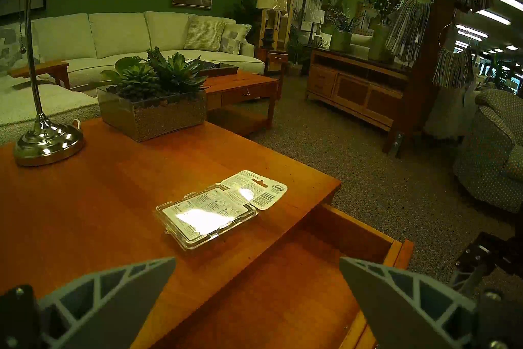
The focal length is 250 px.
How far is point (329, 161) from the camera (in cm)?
193.2
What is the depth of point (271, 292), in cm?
38.4
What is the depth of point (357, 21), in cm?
459.3
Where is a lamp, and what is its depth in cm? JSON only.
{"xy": [61, 142], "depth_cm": 44.0}
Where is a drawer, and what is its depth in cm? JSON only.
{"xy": [322, 79], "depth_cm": 301.7}
